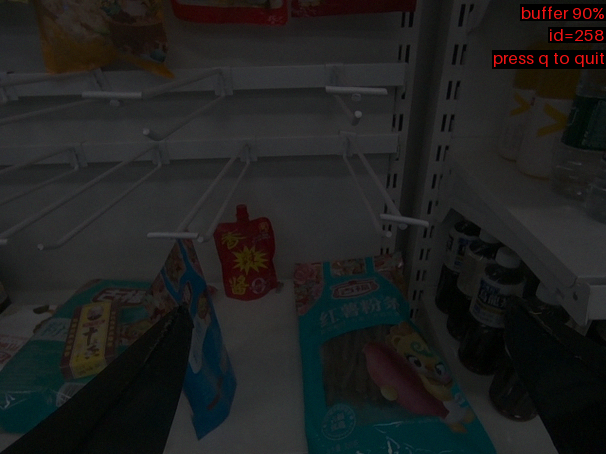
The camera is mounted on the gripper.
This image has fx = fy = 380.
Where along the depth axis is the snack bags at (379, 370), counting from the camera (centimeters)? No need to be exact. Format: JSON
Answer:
{"result_cm": 47}
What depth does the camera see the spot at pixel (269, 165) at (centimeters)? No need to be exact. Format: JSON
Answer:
{"result_cm": 61}
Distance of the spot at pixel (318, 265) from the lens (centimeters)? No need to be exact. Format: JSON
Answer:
{"result_cm": 70}
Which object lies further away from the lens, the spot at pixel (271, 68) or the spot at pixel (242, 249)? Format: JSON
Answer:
{"result": "spot at pixel (242, 249)"}
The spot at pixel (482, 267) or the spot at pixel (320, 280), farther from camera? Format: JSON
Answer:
{"result": "spot at pixel (320, 280)"}
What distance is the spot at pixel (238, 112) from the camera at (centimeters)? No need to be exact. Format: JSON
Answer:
{"result_cm": 56}
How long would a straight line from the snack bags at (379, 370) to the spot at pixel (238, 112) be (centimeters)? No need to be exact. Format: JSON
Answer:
{"result_cm": 41}
